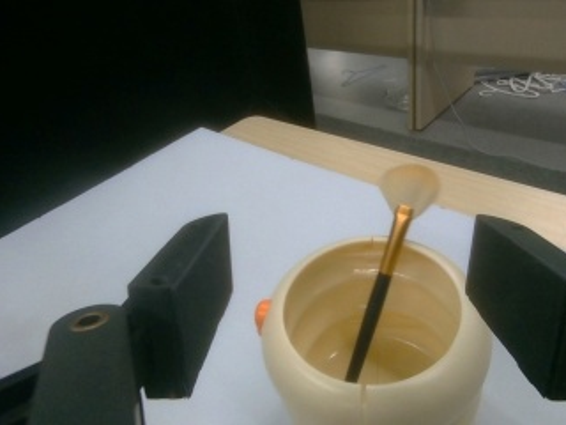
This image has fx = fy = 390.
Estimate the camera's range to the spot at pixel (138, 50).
102.0 cm
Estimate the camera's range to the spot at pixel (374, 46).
173.1 cm
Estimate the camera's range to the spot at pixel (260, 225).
39.1 cm
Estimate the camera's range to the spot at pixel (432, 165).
44.9 cm
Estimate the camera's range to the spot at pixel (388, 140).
186.1 cm
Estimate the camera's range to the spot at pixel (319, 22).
185.5 cm
